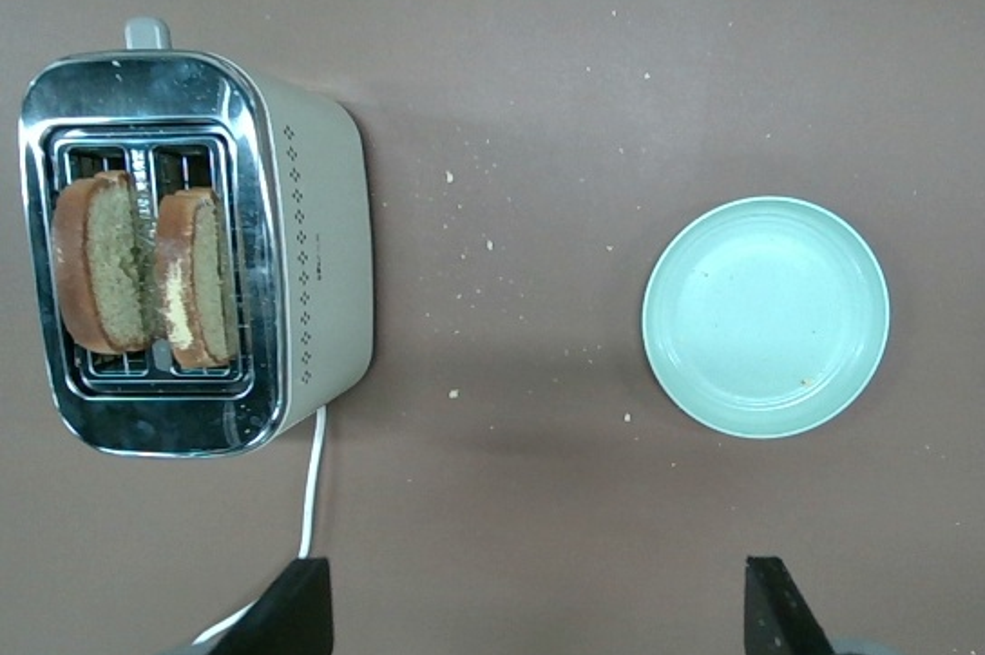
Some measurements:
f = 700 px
**Question:** How big is the sideways gap from the hand to the toaster at (317, 272), and which way? A rough figure will do.
**Answer:** Left 17 centimeters

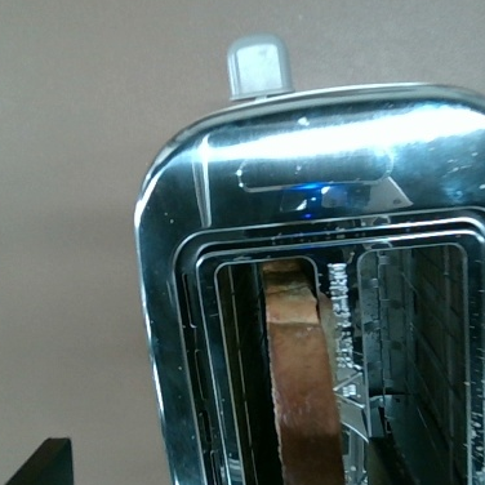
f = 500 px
**Question:** How big is the sideways gap from the hand to the toaster at (346, 333), and which way? A rough figure will do.
**Answer:** Right 4 centimeters

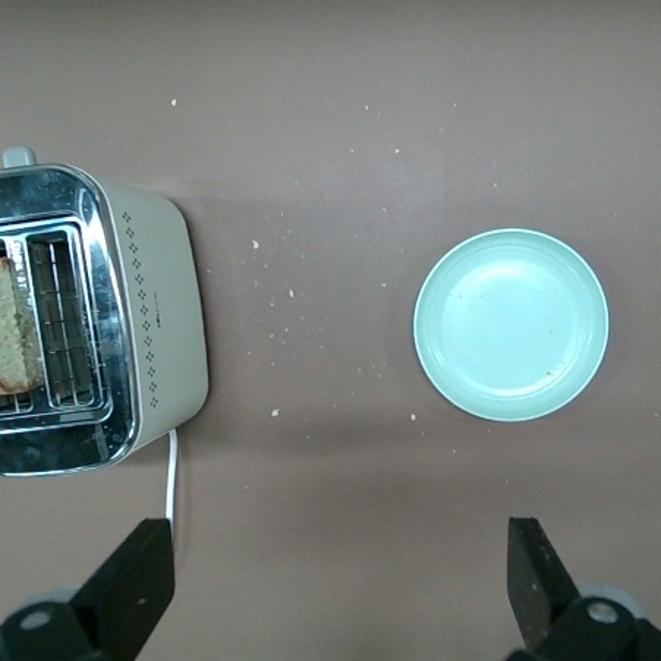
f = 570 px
**Question:** How big is the sideways gap from the hand to the toaster, and which way? A rough figure will do.
**Answer:** Left 19 centimeters

